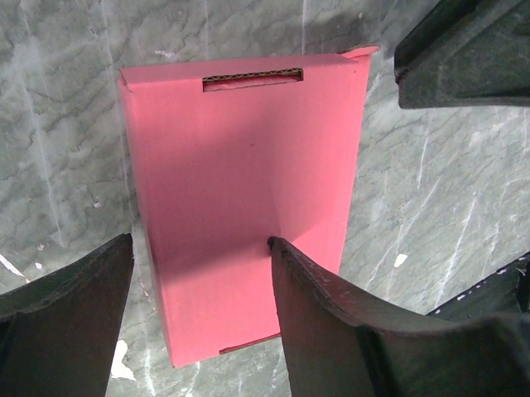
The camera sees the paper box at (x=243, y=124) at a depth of 120 mm.
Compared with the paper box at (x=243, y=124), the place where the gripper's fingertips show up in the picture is lower.
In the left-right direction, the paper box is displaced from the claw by 16 mm right.
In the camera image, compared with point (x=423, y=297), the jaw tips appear higher.
